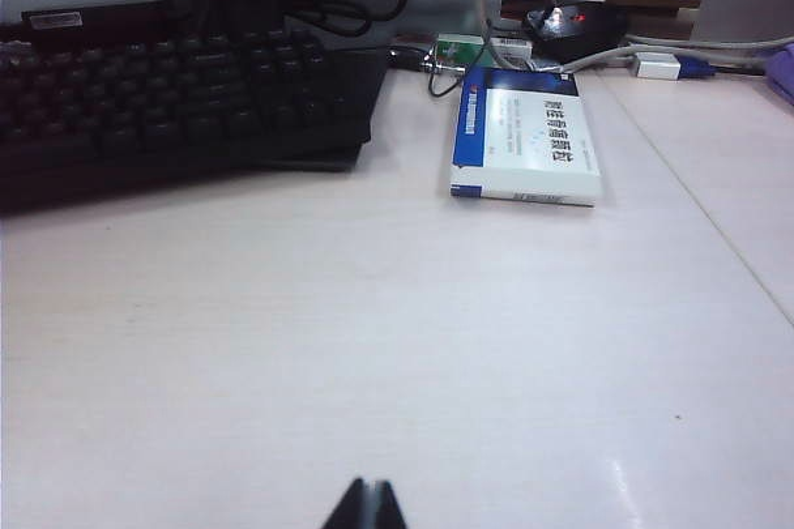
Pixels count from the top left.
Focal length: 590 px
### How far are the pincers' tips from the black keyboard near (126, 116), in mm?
Roughly 341 millimetres

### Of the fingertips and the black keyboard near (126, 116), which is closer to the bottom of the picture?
The fingertips

